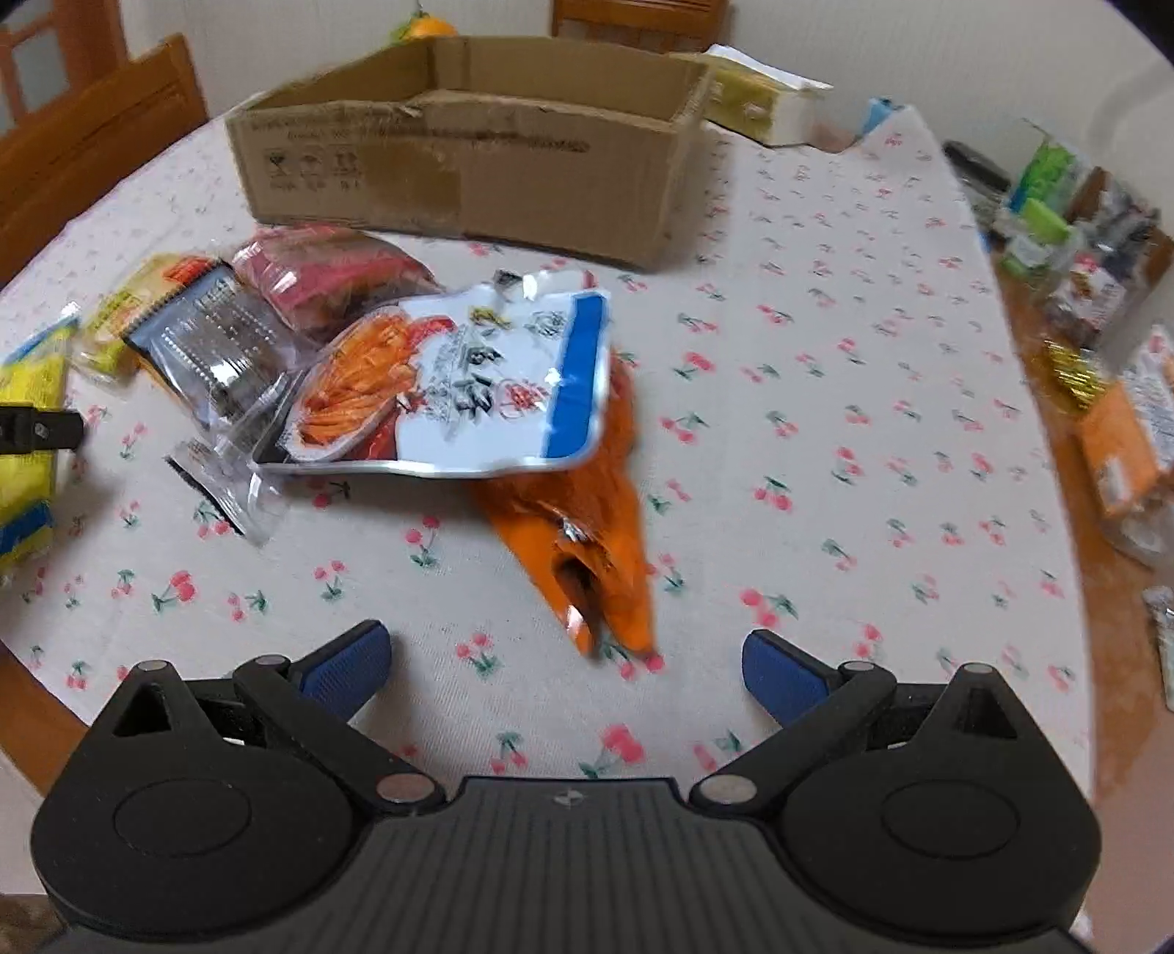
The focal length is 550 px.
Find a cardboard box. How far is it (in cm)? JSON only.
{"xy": [536, 140], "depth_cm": 20.2}
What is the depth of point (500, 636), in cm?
15.5
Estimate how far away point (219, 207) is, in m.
0.290
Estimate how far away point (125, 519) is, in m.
0.163
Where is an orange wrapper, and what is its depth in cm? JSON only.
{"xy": [569, 525], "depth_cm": 14.1}
